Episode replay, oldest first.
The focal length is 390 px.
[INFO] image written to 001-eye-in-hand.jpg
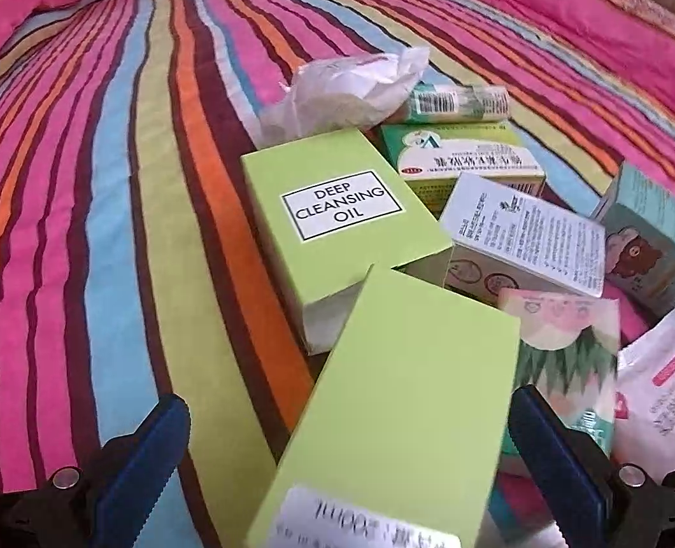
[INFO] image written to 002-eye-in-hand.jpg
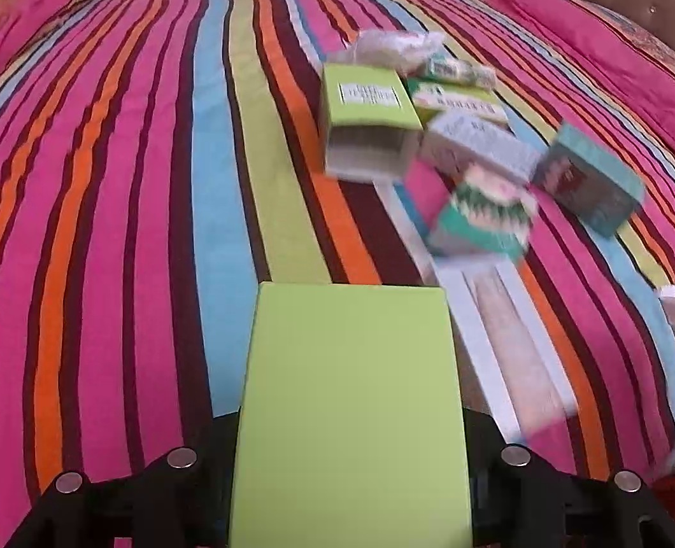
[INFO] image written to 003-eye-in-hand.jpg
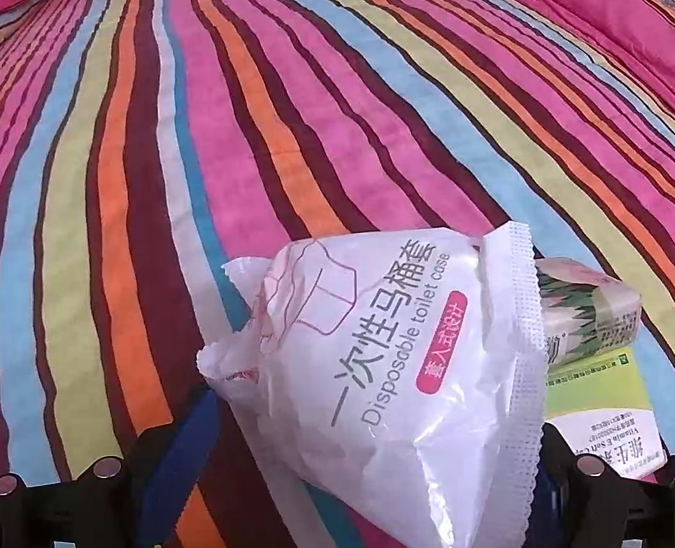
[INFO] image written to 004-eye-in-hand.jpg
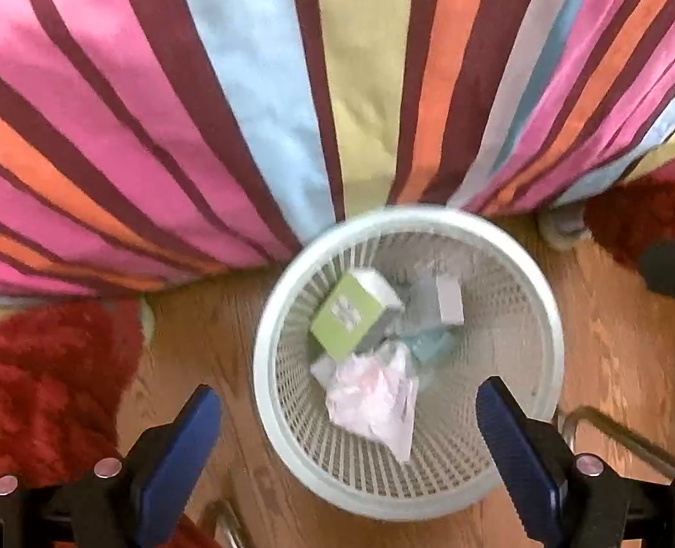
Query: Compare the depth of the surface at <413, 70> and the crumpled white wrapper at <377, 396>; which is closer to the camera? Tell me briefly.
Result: The surface at <413, 70>, I think.
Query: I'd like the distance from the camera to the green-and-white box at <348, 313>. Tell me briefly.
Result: About 379 mm.
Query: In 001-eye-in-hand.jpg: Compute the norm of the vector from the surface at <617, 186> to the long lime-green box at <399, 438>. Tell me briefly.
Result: Around 165 mm, point to point.
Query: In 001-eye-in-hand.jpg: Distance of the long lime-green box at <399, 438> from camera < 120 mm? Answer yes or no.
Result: yes
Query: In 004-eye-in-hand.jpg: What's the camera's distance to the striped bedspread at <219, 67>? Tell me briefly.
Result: Around 112 mm.
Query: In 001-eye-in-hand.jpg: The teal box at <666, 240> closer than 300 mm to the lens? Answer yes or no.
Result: yes
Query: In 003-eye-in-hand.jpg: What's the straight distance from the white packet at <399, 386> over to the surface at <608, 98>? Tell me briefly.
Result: Around 373 mm, point to point.
